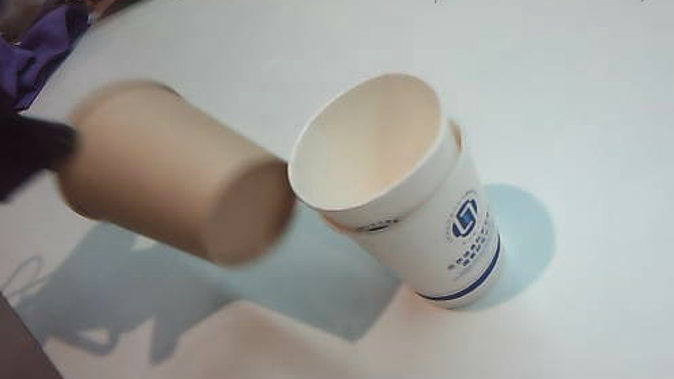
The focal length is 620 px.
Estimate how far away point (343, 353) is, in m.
0.326
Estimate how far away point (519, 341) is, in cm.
28.7
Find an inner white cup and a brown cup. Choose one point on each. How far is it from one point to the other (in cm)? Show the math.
Inner white cup: pixel (378, 148), depth ≈ 29.3 cm
Brown cup: pixel (156, 169), depth ≈ 26.0 cm
Gap in the image plane ≈ 9.2 cm
Depth gap = 29.3 − 26.0 = 3.3 cm
Total distance = √(gap in the image plane² + depth gap²) = √(9.2² + 3.3²) = 9.8 cm
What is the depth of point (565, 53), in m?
0.395
